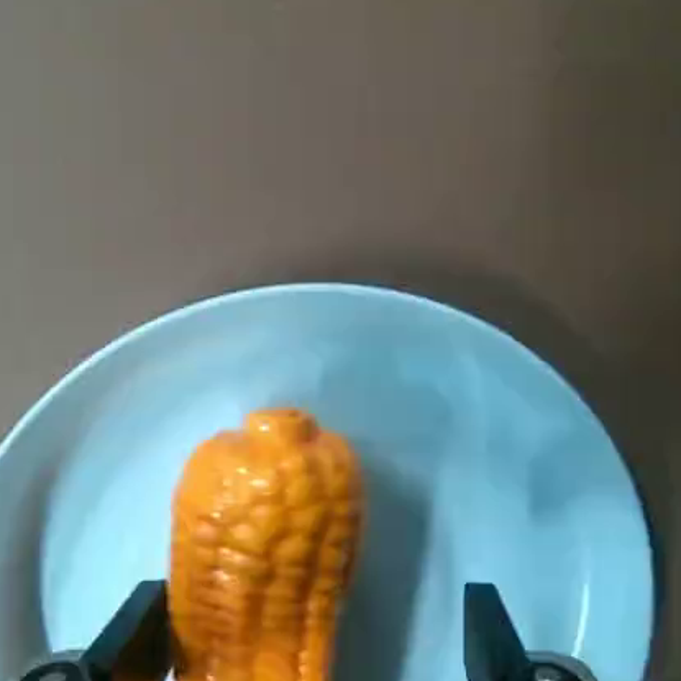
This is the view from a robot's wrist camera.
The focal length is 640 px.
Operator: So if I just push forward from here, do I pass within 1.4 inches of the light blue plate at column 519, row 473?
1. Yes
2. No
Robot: 2
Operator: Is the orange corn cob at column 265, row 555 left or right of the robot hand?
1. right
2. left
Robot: 2
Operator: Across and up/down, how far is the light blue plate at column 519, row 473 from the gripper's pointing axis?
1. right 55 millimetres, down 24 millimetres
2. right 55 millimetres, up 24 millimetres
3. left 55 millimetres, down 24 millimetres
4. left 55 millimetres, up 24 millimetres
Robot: 2
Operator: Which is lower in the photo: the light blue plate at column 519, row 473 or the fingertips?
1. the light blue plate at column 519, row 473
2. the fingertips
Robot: 2
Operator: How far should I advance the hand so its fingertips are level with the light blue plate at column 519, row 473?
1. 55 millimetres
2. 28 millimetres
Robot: 2
